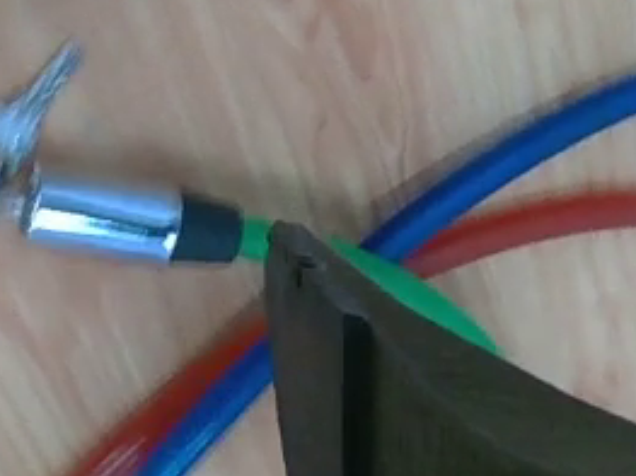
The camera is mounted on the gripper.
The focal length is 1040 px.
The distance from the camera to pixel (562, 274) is 39 centimeters.
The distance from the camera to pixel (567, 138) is 35 centimeters.
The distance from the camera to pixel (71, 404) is 31 centimeters.
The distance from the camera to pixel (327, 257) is 13 centimeters.
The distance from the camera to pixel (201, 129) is 29 centimeters.
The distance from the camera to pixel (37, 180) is 26 centimeters.
